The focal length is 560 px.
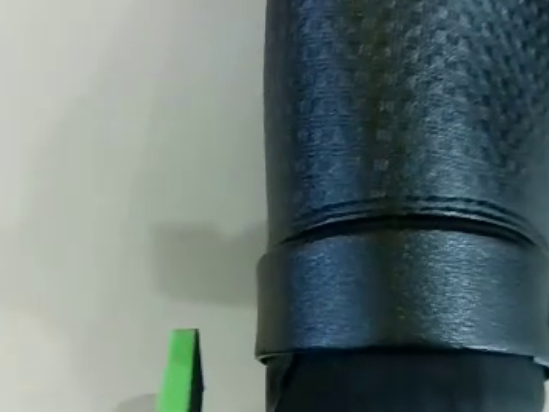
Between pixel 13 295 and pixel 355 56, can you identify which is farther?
pixel 13 295

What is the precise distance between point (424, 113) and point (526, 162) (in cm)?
2.4

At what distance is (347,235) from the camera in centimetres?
10.1

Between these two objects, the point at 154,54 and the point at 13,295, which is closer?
the point at 154,54

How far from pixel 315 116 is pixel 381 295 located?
4.0 centimetres

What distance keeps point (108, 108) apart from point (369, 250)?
112 mm

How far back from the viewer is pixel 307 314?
9.7cm

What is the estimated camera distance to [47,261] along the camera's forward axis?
198 millimetres

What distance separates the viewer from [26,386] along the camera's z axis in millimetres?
224

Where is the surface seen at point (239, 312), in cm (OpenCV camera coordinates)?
(-1.3, 3.9, 20.2)

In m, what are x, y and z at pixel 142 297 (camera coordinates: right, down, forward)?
(-0.049, 0.034, 0.202)

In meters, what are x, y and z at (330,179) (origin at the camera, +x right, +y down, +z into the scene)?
(0.011, -0.005, 0.108)

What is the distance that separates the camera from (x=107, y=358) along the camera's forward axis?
0.214 metres

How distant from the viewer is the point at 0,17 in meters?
0.163

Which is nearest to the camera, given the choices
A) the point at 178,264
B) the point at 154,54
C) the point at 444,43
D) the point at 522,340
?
the point at 522,340

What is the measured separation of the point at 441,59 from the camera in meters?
0.107

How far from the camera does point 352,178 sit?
10.6 cm

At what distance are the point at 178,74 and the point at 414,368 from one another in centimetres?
12.0

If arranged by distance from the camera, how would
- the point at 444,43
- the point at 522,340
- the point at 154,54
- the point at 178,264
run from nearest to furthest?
the point at 522,340, the point at 444,43, the point at 154,54, the point at 178,264

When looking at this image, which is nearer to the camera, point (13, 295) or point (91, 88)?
point (91, 88)

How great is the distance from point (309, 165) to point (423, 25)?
0.123ft

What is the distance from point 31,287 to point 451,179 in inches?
6.59

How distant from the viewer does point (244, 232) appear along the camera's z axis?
19.0 cm
